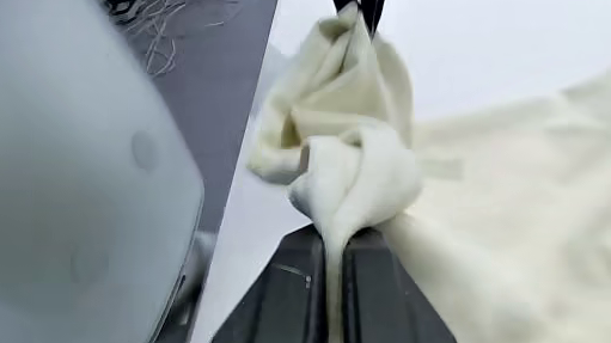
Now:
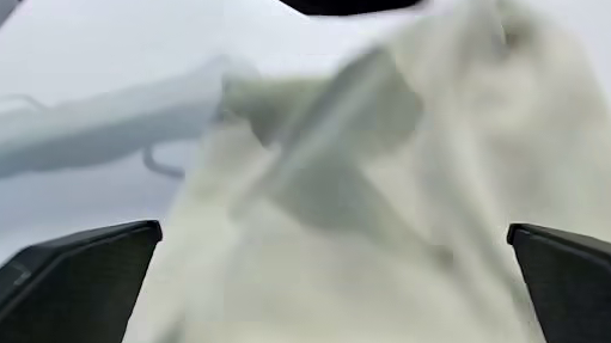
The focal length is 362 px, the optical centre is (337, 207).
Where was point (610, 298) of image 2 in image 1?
on the gripper
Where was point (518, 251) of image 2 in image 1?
on the gripper
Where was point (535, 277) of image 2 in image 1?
on the gripper
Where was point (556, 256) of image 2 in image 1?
on the gripper
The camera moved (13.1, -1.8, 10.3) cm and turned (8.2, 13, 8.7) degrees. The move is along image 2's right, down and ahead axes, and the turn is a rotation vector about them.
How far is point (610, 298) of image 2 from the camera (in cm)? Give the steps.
Match in image 1: it moves with the camera, so can't triangulate
Depth by eye ~ 6.3 cm
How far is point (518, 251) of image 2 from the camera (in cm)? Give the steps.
Match in image 1: it moves with the camera, so can't triangulate
Depth by eye ~ 9.2 cm
